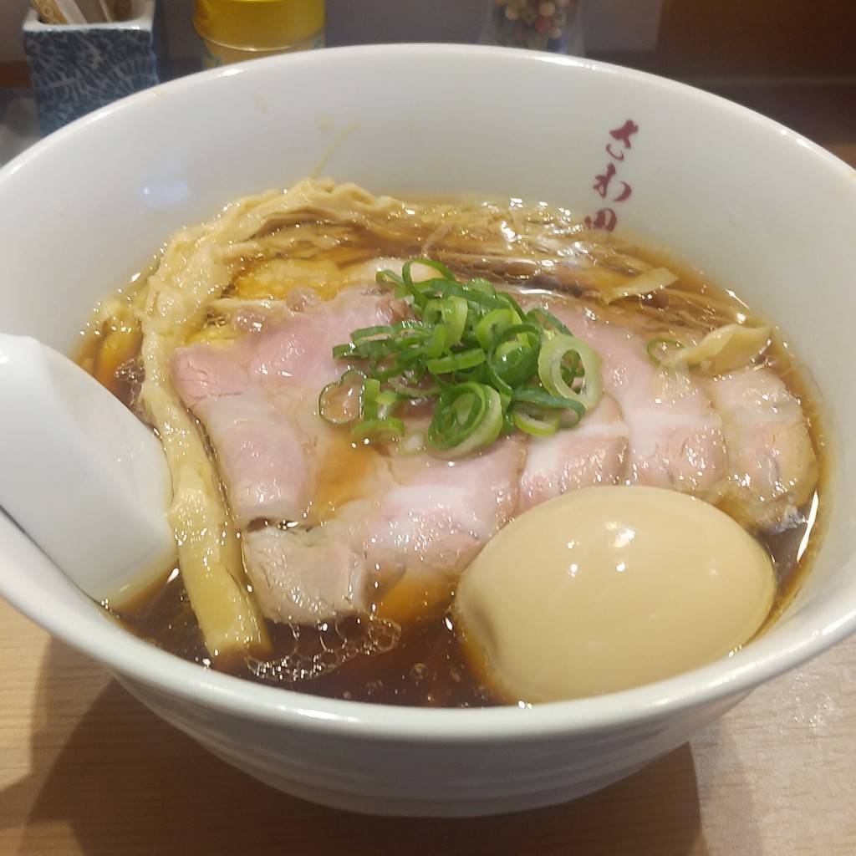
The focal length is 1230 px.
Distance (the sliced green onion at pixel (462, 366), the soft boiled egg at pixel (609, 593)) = 61 mm
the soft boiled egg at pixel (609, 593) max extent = 54 mm
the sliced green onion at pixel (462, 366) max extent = 55 mm
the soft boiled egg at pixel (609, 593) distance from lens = 204 mm
